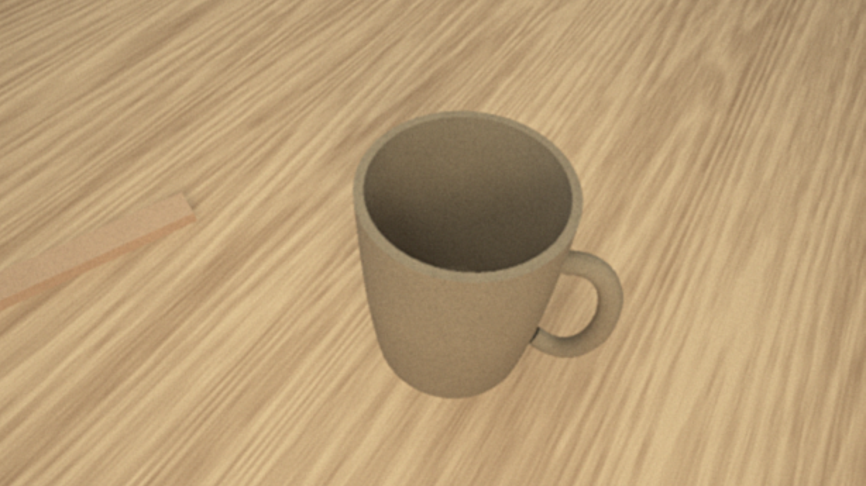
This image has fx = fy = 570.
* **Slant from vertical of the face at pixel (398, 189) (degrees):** 1
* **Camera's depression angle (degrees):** 53
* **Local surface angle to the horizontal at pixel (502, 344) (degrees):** 88
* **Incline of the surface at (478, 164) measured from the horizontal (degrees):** 90
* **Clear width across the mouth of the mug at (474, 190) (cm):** 8
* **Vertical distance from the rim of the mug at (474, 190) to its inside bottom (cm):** 11
